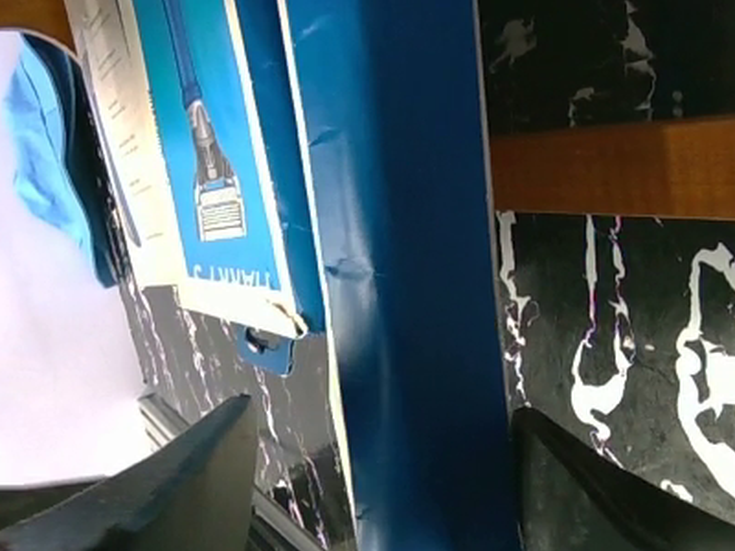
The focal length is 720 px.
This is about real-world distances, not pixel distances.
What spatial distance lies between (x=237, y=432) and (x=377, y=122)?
0.060 meters

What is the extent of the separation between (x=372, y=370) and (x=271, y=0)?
14.1 centimetres

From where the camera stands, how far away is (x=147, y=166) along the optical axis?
34.8cm

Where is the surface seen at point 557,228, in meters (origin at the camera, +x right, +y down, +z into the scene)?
(0.057, -0.014, 0.215)

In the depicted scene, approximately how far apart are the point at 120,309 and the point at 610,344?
735 millimetres

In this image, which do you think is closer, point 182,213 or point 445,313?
point 445,313

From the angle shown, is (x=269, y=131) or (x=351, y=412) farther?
(x=269, y=131)

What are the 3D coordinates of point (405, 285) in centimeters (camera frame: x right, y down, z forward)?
(0.6, 0.2, 12.4)

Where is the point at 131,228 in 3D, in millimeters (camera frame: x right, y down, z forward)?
(-131, -26, 405)

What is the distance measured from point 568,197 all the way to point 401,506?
0.298 ft

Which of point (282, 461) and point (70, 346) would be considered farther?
point (70, 346)

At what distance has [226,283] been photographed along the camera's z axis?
289mm

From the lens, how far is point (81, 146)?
0.709 metres

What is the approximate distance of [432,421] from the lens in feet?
0.417

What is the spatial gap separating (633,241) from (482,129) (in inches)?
3.46

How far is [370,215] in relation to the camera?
0.400 ft

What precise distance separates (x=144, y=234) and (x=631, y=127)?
286 mm

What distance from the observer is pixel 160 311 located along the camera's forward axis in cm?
66.0

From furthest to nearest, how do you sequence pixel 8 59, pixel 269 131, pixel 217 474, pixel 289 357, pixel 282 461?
pixel 8 59 > pixel 282 461 > pixel 289 357 > pixel 269 131 > pixel 217 474

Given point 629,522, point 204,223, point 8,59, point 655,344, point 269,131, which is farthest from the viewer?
point 8,59

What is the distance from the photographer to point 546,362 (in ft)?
0.768

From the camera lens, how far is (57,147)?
0.698m

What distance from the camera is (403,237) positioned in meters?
0.123
